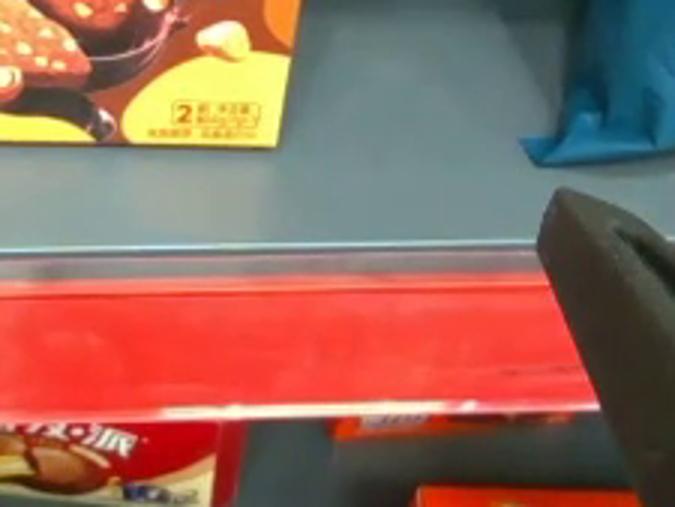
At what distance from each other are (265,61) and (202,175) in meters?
0.038

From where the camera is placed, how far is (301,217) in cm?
27.3

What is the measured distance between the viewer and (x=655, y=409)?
107mm

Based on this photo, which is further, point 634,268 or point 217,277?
point 217,277

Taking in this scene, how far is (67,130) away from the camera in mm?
271

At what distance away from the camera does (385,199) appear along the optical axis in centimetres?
28.3

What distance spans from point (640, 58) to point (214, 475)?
15.75 inches

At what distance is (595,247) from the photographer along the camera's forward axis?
0.387 feet

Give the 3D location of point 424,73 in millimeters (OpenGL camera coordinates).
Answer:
(26, 57, -324)

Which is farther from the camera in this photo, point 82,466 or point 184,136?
point 82,466

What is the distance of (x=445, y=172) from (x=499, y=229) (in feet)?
0.078

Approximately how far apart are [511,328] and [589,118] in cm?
6.6

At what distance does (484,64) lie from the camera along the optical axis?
332 mm

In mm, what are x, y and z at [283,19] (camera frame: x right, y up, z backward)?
(-14, 60, -252)

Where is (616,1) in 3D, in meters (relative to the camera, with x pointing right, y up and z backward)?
(0.075, 0.070, -0.295)

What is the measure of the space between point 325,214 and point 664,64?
95 mm

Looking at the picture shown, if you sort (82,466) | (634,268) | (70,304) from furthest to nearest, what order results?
(82,466), (70,304), (634,268)

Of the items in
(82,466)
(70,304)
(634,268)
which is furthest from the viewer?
(82,466)

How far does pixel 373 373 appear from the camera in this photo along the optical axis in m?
0.274

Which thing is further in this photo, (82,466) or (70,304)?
(82,466)

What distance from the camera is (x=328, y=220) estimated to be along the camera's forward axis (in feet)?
0.899

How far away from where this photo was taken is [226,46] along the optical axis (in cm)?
25.6
